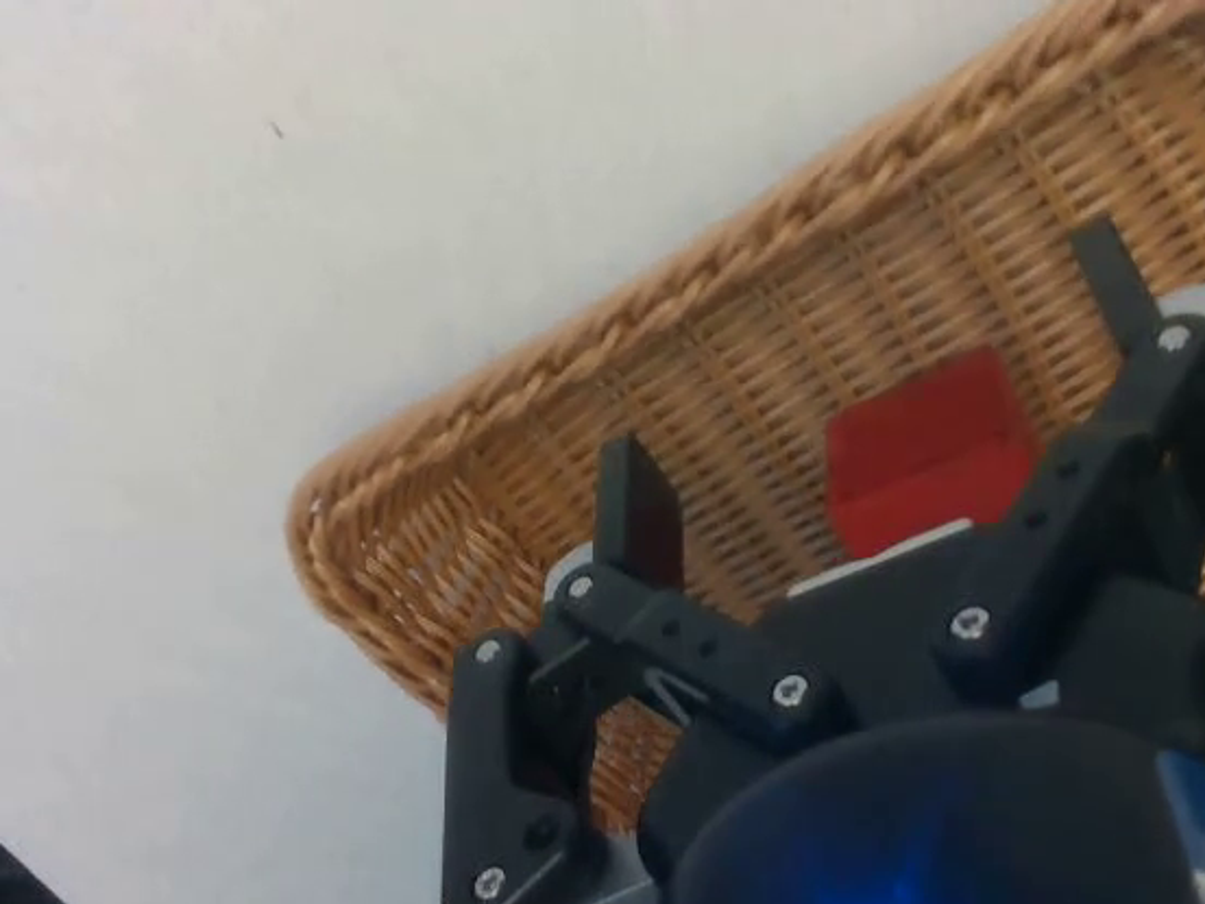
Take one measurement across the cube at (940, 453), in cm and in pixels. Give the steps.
Real size ≈ 5.4 cm
Edge pixels: (825, 504), (1027, 415)
Apparent size = √((1027 - 825)² + (504 - 415)²) = 221 px
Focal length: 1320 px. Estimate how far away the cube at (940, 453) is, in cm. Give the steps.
Depth = focal length × real size / apparent size = 1320 × 5.4 / 221 = 32.3 cm
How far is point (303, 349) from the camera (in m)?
0.399
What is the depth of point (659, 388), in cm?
37.8
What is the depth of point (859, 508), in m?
0.321
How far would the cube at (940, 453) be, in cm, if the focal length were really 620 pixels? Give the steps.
Depth = focal length × real size / apparent size = 620 × 5.4 / 221 = 15.1 cm
